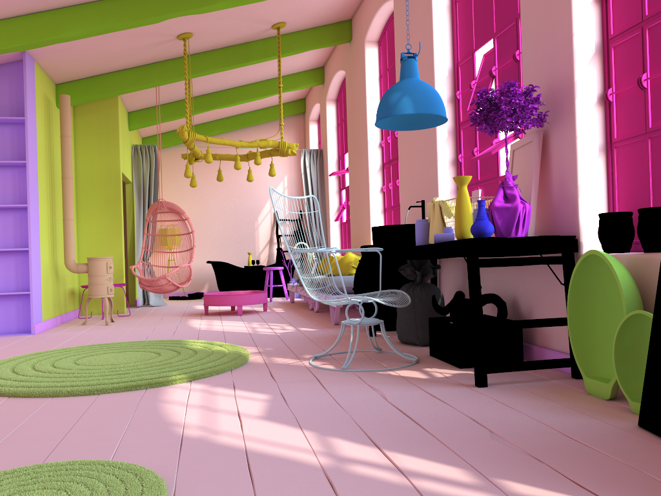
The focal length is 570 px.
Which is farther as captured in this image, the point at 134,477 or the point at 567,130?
the point at 567,130

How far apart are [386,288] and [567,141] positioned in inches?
94.0

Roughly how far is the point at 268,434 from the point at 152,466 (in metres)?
0.51

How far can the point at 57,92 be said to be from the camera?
7.38 metres

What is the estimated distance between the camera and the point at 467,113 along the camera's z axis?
493 cm

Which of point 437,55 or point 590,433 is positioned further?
point 437,55

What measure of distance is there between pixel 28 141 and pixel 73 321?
249 cm

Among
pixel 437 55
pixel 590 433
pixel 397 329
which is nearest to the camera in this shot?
pixel 590 433

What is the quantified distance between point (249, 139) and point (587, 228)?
9.61m

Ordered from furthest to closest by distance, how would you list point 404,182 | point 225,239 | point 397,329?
point 225,239, point 404,182, point 397,329

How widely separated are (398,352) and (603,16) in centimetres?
241

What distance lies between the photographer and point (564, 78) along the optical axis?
11.1ft

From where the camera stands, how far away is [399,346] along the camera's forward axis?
4607 mm

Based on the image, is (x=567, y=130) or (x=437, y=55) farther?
(x=437, y=55)

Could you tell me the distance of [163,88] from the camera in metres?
8.81

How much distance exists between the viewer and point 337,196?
1016 cm

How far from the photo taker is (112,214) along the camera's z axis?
331 inches

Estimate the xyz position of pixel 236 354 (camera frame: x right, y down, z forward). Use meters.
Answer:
(-0.68, 0.72, 4.15)

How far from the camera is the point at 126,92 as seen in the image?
765cm

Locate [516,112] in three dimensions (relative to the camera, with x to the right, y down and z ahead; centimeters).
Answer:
(113, -86, 347)

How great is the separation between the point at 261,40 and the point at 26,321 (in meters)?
4.70

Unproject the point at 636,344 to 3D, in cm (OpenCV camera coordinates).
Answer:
(140, 41, 261)

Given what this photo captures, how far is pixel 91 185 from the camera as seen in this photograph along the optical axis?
8.36m
